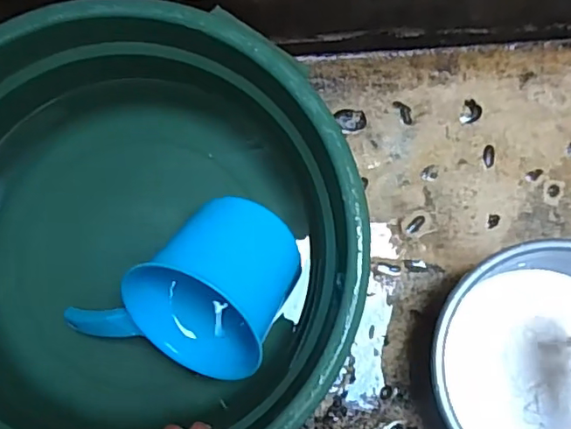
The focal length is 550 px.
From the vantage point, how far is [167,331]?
1.616ft

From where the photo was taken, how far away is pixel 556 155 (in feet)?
2.220

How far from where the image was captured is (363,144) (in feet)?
2.184

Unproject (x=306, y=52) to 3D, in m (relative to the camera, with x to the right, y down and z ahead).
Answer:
(0.021, -0.186, 0.671)

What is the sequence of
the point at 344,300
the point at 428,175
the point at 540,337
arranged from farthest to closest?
the point at 428,175
the point at 540,337
the point at 344,300

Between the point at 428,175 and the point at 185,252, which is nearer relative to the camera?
the point at 185,252

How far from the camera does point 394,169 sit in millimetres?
664

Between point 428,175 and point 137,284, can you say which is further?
point 428,175

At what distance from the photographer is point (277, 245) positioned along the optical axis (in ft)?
1.665

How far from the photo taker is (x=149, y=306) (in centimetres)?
47.9

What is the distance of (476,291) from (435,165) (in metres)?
0.153

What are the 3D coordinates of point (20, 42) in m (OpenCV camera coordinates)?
(-0.244, -0.156, 0.494)

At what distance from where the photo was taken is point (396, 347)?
2.034 feet

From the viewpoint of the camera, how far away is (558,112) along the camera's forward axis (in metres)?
0.686

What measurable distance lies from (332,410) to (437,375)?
13.8 centimetres

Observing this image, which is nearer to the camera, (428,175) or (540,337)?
(540,337)

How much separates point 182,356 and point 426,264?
0.302 meters

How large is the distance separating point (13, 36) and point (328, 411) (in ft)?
1.602

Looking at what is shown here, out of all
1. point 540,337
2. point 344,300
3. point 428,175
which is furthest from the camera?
point 428,175

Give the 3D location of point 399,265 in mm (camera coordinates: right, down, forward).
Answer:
(126, 61, 639)

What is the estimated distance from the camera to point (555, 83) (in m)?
0.691

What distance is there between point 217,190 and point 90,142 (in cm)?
15.0

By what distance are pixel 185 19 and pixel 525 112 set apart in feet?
1.372
